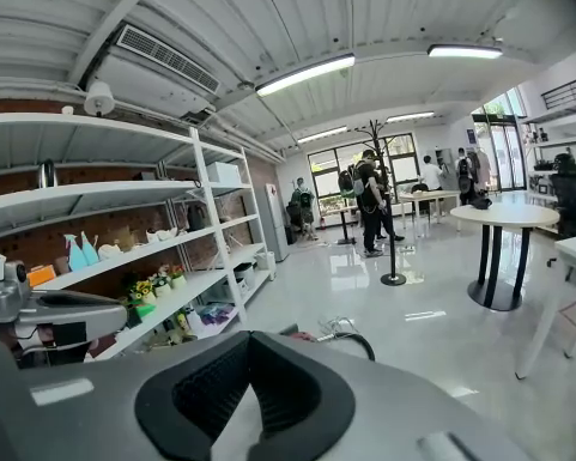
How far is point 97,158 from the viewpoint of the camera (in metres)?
0.948

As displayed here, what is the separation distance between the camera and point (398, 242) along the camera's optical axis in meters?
3.232

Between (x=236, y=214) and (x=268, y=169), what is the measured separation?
2.910 meters

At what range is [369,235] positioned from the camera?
9.918ft

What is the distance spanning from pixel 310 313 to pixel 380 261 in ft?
4.909

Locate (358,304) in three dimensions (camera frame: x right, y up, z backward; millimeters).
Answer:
(693, -688, -1629)

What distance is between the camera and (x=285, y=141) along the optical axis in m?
5.237

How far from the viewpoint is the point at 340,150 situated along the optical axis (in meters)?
5.376

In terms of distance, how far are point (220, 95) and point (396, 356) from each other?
3512 mm

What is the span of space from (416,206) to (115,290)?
4467 millimetres

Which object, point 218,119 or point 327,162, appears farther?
point 327,162

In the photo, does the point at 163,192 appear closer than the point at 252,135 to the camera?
Yes

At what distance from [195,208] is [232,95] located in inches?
78.12

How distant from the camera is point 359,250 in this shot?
10.642ft

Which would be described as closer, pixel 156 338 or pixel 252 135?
pixel 156 338

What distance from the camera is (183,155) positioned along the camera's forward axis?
1.687 m

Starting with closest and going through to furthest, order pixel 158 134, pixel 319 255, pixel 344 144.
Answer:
pixel 158 134 → pixel 319 255 → pixel 344 144

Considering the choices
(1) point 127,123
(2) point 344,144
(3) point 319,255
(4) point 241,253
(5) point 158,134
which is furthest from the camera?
(2) point 344,144

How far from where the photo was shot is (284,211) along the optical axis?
5981 mm

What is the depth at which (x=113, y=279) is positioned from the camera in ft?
3.175

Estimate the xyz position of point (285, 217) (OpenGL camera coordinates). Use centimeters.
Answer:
(-7.2, 42.8, -589.1)

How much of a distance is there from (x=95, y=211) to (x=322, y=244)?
4.006 metres

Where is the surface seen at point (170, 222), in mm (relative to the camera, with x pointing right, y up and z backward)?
(-1244, 115, -1684)
